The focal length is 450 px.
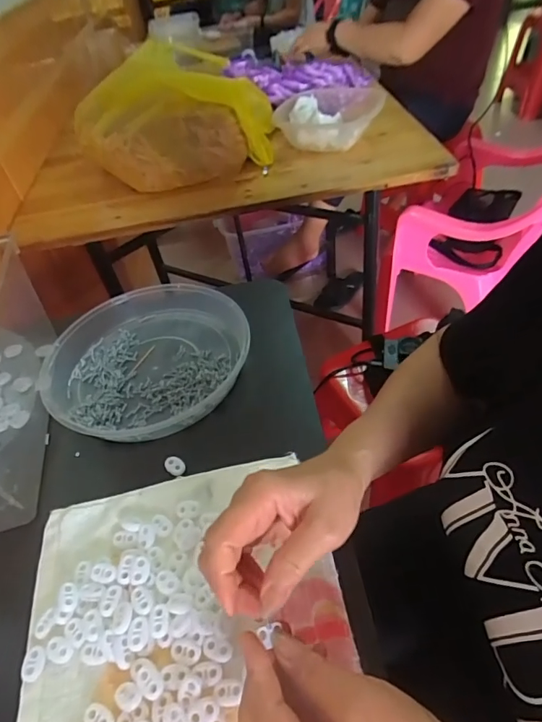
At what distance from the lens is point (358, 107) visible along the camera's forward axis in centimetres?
104.5

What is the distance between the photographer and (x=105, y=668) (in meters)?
0.326

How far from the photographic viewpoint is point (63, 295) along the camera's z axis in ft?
4.735

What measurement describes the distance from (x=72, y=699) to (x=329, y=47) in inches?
65.72

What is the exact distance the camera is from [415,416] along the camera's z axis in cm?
40.3

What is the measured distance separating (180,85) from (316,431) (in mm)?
751

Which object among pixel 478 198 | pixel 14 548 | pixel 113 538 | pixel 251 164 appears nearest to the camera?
pixel 113 538

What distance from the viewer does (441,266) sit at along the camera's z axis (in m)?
1.351

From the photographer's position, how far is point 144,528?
38.7cm

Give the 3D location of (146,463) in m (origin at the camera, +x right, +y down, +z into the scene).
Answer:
(-0.125, 0.103, 0.450)

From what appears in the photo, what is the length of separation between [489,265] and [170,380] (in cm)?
115.3

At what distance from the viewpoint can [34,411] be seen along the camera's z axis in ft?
1.659

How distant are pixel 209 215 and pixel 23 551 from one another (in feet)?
2.067

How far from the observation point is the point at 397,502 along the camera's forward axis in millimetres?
541

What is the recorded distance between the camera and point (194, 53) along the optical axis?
3.463 ft

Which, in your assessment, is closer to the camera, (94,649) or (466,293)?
(94,649)

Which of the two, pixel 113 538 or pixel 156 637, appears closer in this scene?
pixel 156 637

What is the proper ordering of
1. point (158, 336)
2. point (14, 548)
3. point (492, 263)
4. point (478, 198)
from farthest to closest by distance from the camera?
point (478, 198)
point (492, 263)
point (158, 336)
point (14, 548)

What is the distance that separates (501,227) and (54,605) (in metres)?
1.149

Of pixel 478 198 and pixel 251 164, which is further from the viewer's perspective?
pixel 478 198

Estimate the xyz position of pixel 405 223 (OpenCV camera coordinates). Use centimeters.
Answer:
(36.7, -37.7, 123.0)

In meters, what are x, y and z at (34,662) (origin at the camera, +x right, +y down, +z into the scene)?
(-0.175, 0.224, 0.333)

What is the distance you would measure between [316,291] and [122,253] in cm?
100.4
